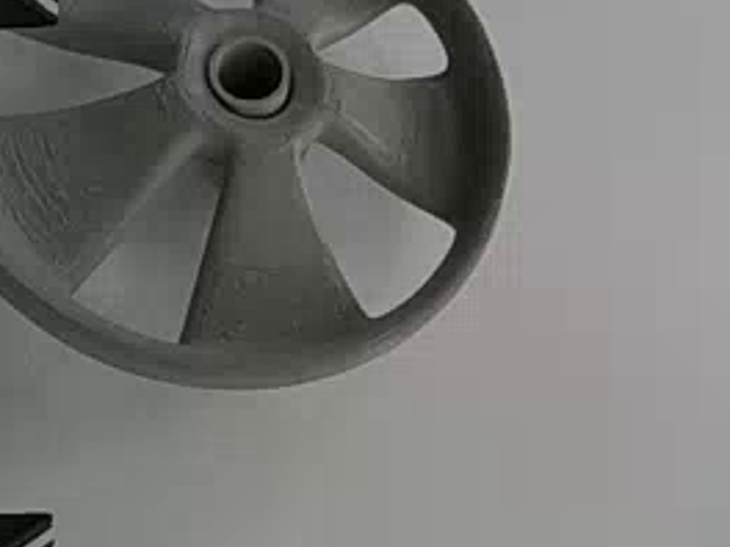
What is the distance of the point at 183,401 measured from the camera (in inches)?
13.57

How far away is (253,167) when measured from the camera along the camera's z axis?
276 mm

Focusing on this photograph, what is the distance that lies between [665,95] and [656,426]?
254 millimetres

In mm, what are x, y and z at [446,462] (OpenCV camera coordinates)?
(50, 116, 365)

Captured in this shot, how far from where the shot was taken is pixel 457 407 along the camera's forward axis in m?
0.374

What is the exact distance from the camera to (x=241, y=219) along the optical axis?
0.279 metres

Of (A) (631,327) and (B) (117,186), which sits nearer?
(B) (117,186)

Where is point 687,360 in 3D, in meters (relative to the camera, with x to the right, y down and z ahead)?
(0.222, 0.060, 0.412)

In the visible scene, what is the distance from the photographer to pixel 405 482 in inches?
14.07

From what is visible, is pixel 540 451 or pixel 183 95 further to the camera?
pixel 540 451

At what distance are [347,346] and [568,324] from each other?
0.631 feet

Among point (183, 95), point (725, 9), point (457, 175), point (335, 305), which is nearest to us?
point (183, 95)

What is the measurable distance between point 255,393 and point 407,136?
17.3cm

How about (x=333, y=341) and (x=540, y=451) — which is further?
(x=540, y=451)

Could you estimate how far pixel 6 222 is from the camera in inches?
9.61

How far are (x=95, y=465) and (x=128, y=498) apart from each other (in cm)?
2.6

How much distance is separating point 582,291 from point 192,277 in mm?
258

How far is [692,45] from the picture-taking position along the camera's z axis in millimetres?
483

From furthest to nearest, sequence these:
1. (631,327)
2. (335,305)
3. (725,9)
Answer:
1. (725,9)
2. (631,327)
3. (335,305)

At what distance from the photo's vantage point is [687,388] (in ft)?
1.334

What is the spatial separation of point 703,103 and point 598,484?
0.308 m

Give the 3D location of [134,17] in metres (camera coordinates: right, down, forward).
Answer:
(-0.111, -0.123, 0.283)

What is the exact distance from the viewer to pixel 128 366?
238mm
